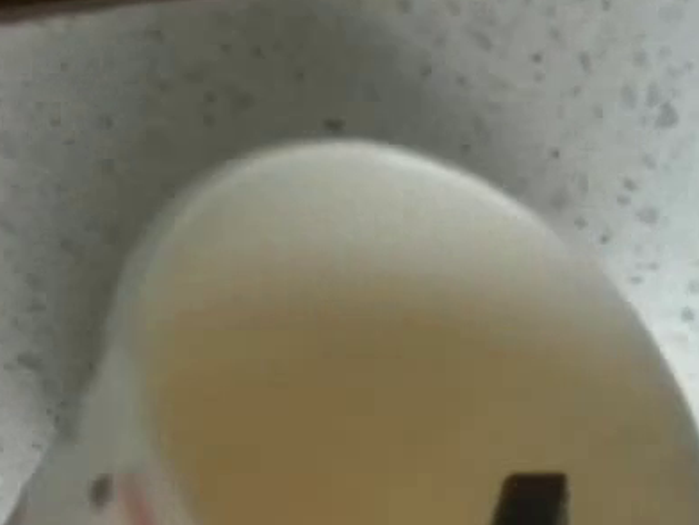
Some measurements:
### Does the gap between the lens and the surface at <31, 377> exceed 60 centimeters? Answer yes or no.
No

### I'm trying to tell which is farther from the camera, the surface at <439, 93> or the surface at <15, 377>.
The surface at <15, 377>

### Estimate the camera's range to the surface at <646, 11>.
19.5 centimeters

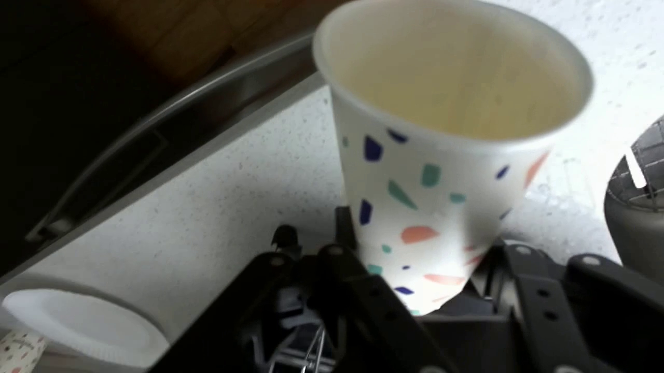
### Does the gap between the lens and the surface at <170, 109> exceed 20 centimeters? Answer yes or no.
Yes

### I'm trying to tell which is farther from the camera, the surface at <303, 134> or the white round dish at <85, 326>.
The white round dish at <85, 326>

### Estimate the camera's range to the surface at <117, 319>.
52.3 centimeters

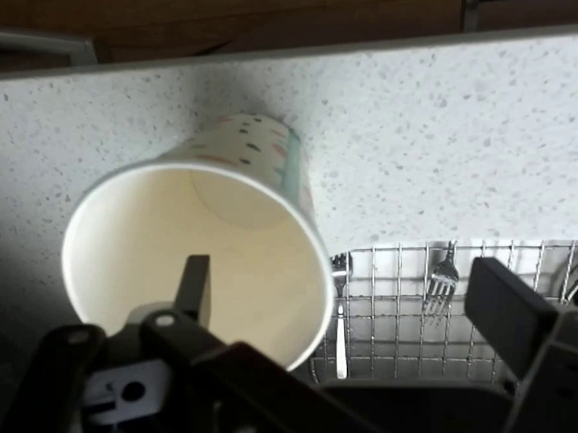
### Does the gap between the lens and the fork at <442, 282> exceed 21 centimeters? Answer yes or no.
Yes

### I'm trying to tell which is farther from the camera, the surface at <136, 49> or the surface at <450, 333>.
The surface at <136, 49>

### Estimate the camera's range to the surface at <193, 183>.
24.7 centimeters

